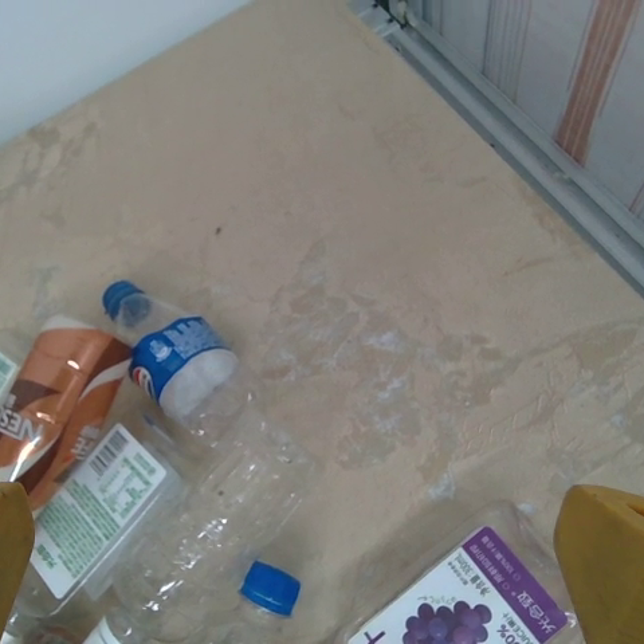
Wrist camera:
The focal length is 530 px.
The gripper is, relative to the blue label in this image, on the right.
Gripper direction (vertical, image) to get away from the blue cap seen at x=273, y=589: up.
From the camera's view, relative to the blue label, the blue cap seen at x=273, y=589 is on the right.
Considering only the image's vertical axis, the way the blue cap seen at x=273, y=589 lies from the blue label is down.
